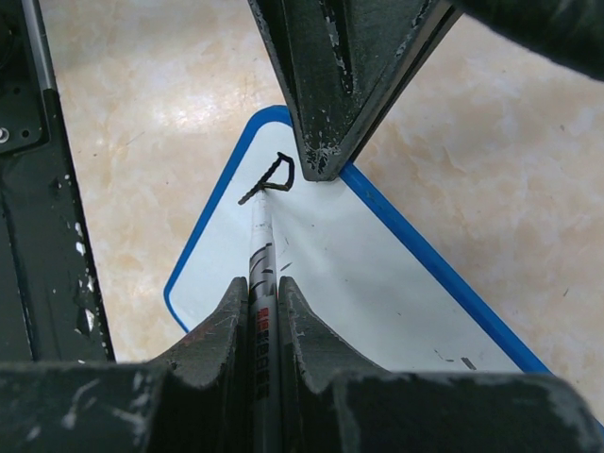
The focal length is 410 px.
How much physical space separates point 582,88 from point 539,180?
8.3cm

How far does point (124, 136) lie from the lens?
0.344 meters

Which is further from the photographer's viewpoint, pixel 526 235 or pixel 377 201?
pixel 526 235

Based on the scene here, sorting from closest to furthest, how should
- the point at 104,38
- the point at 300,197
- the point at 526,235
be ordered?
the point at 300,197, the point at 526,235, the point at 104,38

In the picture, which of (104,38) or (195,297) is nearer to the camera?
(195,297)

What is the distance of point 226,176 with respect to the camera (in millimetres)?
197

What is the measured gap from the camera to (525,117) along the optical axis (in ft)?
1.096

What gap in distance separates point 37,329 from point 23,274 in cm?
4.9

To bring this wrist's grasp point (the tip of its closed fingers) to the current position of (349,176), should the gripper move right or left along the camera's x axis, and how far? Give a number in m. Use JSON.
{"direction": "right", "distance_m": 0.030}

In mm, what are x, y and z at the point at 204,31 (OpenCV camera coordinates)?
(-85, -169, 349)

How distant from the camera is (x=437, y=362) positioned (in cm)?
16.9

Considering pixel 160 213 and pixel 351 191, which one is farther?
pixel 160 213

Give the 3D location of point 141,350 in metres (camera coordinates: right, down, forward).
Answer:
(-0.133, 0.103, 0.328)

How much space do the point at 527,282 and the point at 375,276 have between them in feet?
0.696

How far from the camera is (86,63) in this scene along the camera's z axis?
1.151 feet

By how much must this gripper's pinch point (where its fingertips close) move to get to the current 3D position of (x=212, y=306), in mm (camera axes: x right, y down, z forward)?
(-45, 30, 110)

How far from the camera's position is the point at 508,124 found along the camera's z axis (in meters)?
0.334

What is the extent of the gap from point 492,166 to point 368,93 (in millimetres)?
241

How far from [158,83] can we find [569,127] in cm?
33.9

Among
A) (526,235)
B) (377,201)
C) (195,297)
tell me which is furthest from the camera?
(526,235)

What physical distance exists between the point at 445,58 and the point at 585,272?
0.656 feet

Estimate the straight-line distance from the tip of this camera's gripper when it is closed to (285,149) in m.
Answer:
0.057

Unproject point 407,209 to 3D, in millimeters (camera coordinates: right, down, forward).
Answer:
(83, -14, 331)

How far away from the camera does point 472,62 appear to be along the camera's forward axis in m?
0.339

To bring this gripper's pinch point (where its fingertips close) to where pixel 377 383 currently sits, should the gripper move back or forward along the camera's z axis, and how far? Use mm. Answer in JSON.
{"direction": "back", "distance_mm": 114}

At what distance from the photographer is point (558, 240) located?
1.067 feet

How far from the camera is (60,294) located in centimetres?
33.2
